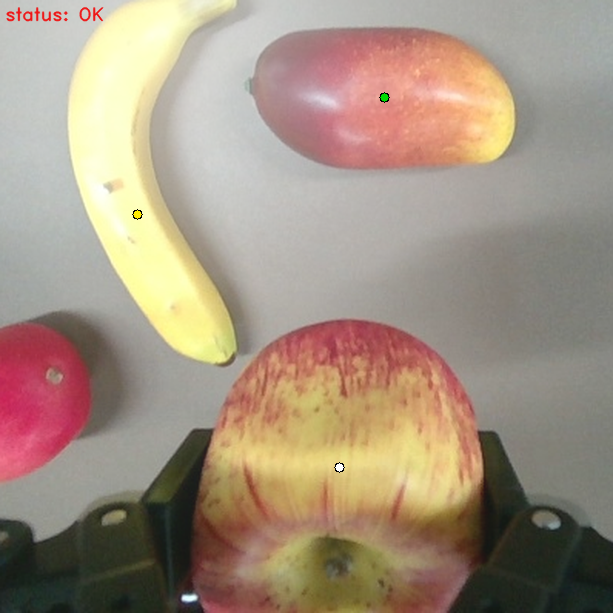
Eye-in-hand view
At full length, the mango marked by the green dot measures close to 5 in.
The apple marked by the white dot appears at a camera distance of 4 in.
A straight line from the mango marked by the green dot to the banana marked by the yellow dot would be 5 in long.
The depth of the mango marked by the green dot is 10 in.
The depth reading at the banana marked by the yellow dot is 11 in.
